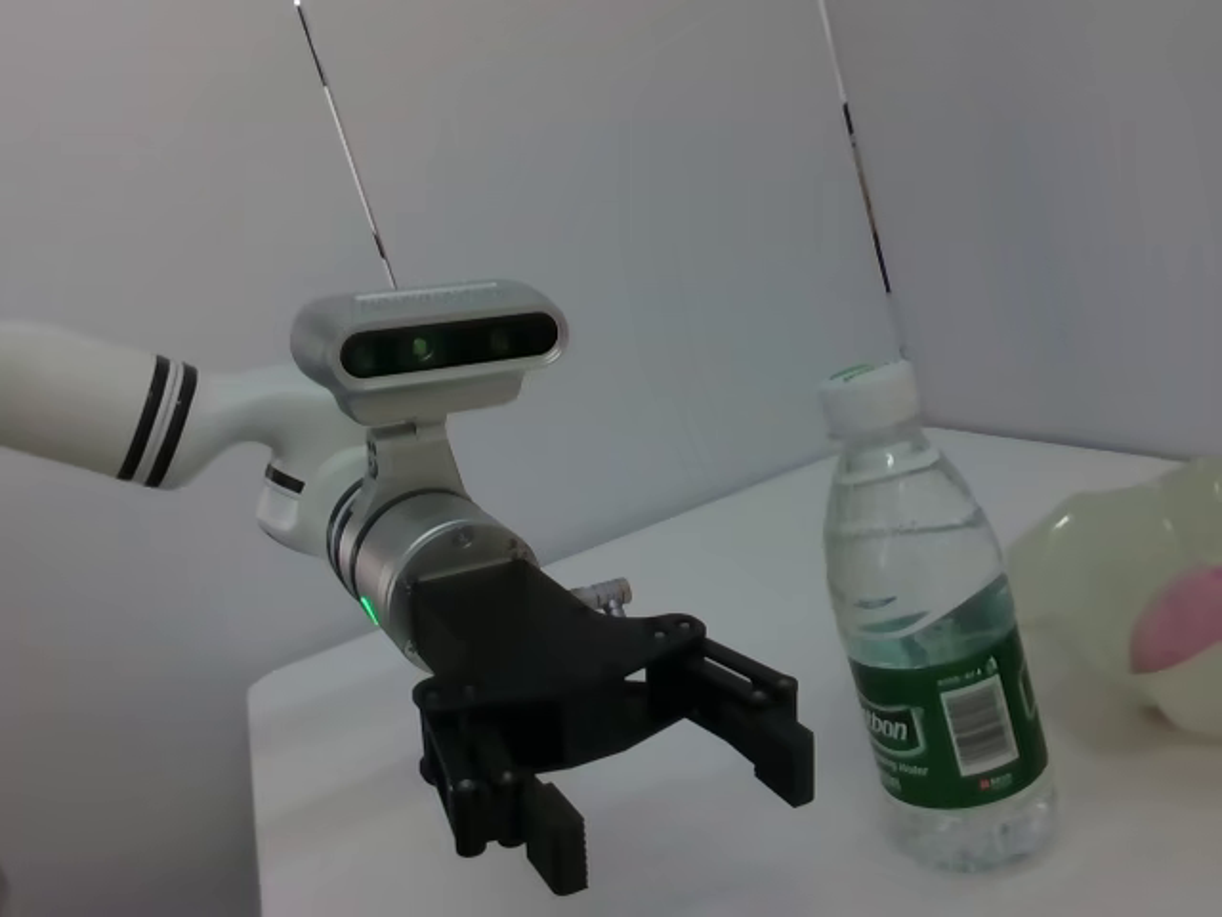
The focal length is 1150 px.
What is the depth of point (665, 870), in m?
0.46
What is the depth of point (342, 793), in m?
0.61
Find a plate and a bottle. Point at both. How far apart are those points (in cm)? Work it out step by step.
Plate: at (1108, 554), depth ~ 53.8 cm
Bottle: at (936, 669), depth ~ 38.3 cm
Gap across the image ~ 12.3 cm
Depth gap = 53.8 - 38.3 = 15.5 cm
Distance = sqrt(gap across the image**2 + depth gap**2) = sqrt(12.3**2 + 15.5**2) = 19.8 cm
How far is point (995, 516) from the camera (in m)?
0.74
